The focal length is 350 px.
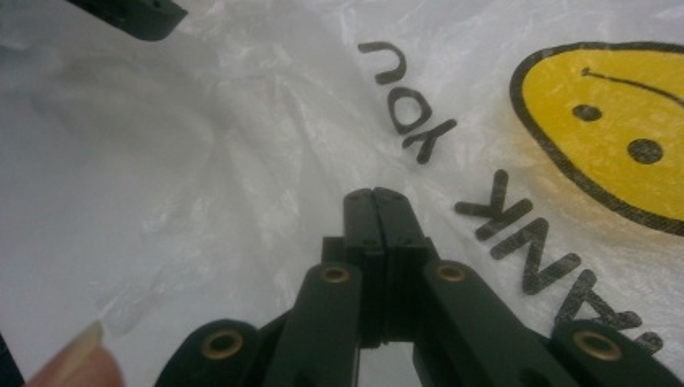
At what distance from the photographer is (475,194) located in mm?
167

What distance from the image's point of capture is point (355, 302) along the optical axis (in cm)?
6.3

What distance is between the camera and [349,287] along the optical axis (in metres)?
0.07

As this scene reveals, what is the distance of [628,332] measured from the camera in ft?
0.45

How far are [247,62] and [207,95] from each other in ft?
0.11

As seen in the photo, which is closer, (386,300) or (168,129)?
(386,300)

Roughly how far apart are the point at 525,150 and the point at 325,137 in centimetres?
10.3

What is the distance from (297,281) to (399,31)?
0.17 meters

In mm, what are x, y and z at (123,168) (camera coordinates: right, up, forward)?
(-109, 13, 174)

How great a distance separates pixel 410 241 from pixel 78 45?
244 mm

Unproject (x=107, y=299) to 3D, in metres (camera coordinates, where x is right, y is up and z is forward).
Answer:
(-0.097, -0.044, 0.145)

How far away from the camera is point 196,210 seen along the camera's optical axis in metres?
0.16

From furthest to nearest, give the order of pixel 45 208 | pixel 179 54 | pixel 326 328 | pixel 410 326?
pixel 179 54, pixel 45 208, pixel 410 326, pixel 326 328

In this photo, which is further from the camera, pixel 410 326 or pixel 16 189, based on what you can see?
pixel 16 189

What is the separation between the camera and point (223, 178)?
172 mm

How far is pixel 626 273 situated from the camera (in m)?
0.15

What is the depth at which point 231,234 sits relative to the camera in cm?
15.8

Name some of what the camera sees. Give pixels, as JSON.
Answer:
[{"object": "film", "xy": [200, 162]}]
